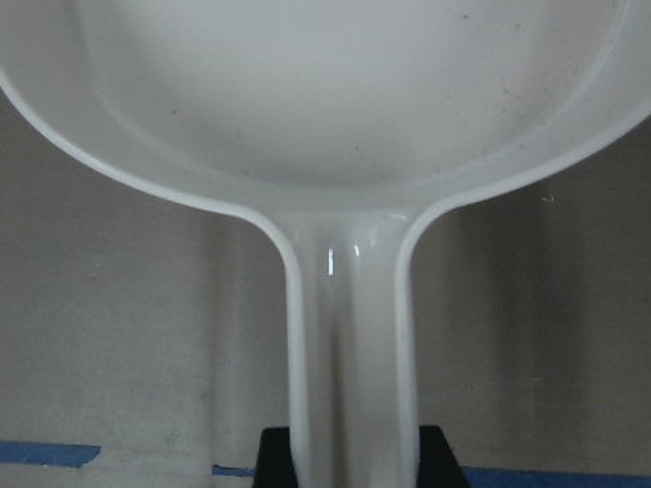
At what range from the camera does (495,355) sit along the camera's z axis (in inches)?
10.47

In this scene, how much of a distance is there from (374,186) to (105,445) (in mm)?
170

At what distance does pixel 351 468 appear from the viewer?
145mm

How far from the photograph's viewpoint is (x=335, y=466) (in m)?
0.144

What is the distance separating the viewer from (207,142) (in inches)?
8.75

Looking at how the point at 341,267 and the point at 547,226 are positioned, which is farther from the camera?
the point at 547,226

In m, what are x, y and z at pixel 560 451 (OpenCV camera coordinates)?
(0.096, 0.085, 0.263)

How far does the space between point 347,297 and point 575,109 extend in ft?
0.357

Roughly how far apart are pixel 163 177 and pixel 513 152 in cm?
11.1

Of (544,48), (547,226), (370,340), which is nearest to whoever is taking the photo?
(370,340)

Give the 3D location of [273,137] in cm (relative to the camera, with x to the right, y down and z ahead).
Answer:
(-1.8, -3.8, 22.4)

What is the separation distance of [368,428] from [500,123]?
12.1 cm

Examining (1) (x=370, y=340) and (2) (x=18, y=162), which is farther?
(2) (x=18, y=162)

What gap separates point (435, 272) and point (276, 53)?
111 mm

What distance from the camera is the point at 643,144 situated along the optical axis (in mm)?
262

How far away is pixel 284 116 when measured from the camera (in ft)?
0.735

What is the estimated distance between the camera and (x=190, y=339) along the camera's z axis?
27.6cm

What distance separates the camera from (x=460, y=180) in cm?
19.7

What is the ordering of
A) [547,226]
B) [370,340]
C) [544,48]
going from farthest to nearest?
[547,226] → [544,48] → [370,340]

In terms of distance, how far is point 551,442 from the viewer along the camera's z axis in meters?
0.264

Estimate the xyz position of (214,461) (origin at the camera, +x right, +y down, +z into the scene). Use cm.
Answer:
(-4.9, 9.5, 27.4)

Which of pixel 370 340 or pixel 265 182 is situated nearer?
pixel 370 340

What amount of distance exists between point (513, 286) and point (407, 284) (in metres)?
0.127
